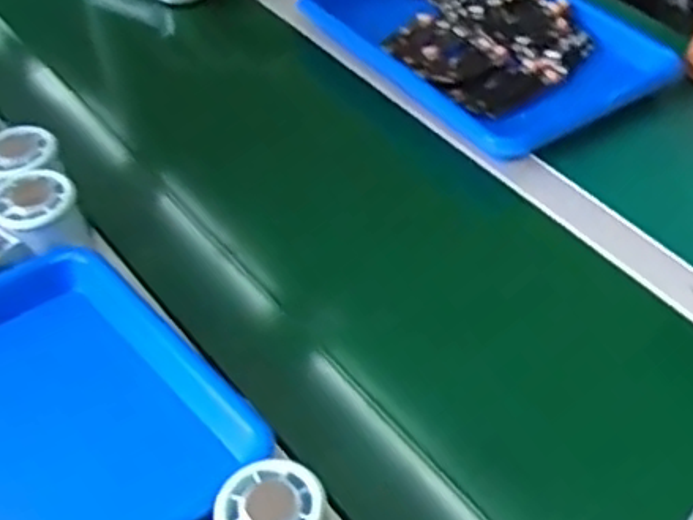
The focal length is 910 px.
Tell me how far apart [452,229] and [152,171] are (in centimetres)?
44.1

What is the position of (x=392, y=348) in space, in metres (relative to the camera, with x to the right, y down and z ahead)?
(0.080, 0.150, 1.556)

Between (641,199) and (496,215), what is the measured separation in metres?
0.542

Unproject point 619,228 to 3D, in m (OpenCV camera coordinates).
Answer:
(0.227, -0.027, 0.739)

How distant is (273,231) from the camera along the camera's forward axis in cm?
142.1

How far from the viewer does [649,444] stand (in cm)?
154.2

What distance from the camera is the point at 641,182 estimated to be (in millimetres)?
812

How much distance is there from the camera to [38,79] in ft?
4.920

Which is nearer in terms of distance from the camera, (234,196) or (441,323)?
(234,196)

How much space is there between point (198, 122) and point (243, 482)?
0.770m

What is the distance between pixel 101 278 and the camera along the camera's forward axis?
2.273ft

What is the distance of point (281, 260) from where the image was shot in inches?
57.18

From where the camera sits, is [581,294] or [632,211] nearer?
[632,211]

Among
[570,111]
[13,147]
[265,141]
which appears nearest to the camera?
[13,147]

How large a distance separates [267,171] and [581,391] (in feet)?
2.164

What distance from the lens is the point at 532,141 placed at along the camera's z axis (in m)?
0.795

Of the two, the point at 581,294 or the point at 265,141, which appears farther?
the point at 581,294

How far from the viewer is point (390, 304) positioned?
59.62 inches

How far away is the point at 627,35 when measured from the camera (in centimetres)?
94.6

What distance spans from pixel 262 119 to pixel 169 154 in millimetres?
183

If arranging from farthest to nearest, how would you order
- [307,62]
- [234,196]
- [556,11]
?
[234,196], [307,62], [556,11]

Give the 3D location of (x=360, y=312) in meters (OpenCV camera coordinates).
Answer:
(0.026, 0.086, 1.512)

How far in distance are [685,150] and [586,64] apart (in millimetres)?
156
